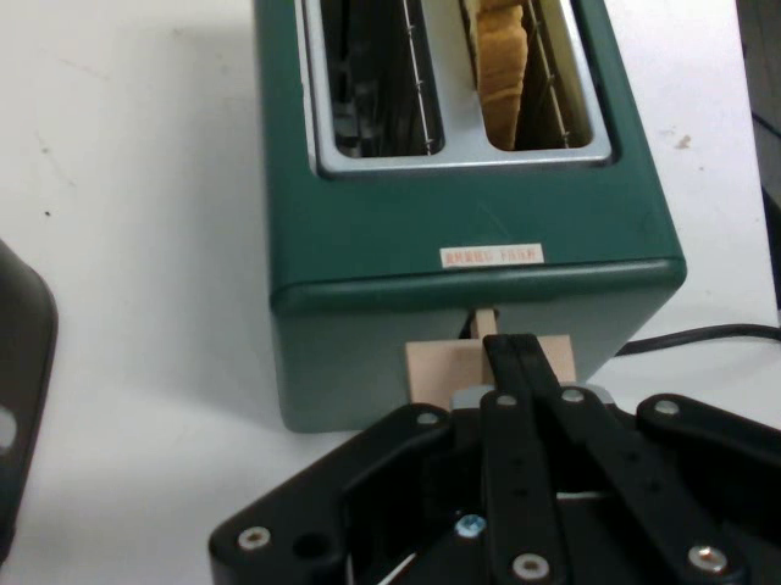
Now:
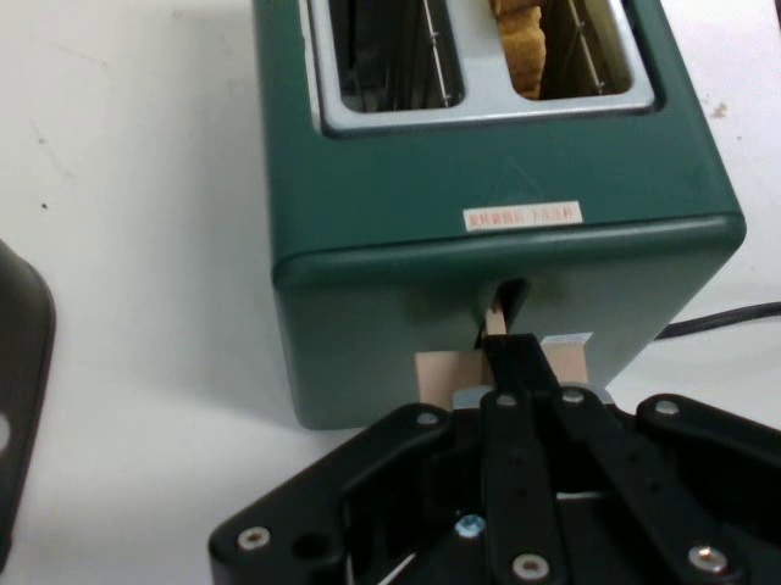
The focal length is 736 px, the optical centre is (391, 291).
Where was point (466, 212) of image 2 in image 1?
[443, 251]
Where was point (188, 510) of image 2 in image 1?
[179, 504]
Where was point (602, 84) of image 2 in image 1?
[567, 133]
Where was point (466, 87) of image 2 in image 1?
[446, 139]
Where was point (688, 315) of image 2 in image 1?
[646, 334]
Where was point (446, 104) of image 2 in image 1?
[428, 148]
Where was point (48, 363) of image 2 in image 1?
[49, 364]
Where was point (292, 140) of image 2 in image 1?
[290, 180]
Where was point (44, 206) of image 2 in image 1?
[47, 213]
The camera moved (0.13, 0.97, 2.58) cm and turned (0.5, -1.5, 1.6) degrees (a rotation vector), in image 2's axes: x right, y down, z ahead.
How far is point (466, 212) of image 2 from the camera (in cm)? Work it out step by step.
Match in image 1: (443, 251)
Lens distortion: small
With the camera's turn undone = (443, 251) rotated by (-0.5, 1.5, -1.6) degrees = (461, 256)
Disparity in y = 256 - 212 = 44 px
Pixels from centre = 256 - 291 = -35 px
Depth = (focal length * move down - pixels from centre * move ahead) / disparity = (736 * 0.97 - (-35) * 2.58) / 44 = (713.92 - (-90.3)) / 44 = 804.22 / 44 = 18.3 cm
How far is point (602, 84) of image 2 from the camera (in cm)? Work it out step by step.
Match in image 1: (567, 133)
Lens distortion: small
With the camera's turn undone = (567, 133) rotated by (-0.5, 1.5, -1.6) degrees = (583, 134)
Disparity in y = 134 - 84 = 50 px
Pixels from centre = 134 - 291 = -157 px
Depth = (focal length * move down - pixels from centre * move ahead) / disparity = (736 * 0.97 - (-157) * 2.58) / 50 = (713.92 - (-405.06)) / 50 = 1118.98 / 50 = 22.4 cm
